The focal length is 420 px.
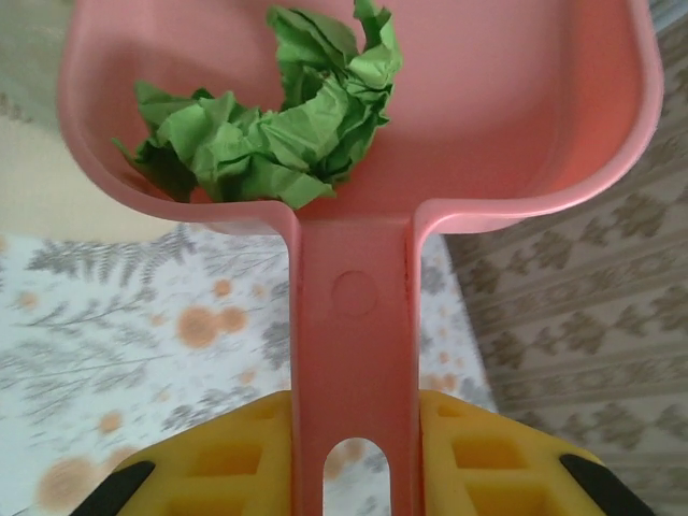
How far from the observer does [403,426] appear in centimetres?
7.7

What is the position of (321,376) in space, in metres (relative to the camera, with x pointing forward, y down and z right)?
(0.078, 0.022, -0.005)

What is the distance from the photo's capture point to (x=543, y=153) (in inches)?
4.54

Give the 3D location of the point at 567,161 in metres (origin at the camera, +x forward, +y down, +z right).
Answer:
(0.108, -0.025, 0.057)

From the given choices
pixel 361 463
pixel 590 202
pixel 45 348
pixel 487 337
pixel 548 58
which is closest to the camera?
pixel 548 58

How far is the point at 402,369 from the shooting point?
0.255 feet

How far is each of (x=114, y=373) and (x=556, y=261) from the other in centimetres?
64.8

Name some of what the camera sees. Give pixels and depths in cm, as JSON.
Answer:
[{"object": "dustpan handle", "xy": [352, 292], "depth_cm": 7.9}, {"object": "paper scraps", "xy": [269, 129], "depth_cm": 9.5}]

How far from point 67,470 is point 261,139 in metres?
0.389

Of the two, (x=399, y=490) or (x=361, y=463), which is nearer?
(x=399, y=490)

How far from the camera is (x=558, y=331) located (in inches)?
26.95

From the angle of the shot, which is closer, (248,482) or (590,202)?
(248,482)

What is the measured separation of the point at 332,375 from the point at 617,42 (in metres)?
0.103

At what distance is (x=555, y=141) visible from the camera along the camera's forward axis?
0.377 ft

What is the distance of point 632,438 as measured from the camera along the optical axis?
1.965 feet

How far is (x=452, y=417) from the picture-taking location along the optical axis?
76 millimetres

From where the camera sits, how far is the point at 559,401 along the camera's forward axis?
681mm

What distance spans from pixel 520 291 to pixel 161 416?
0.598 meters
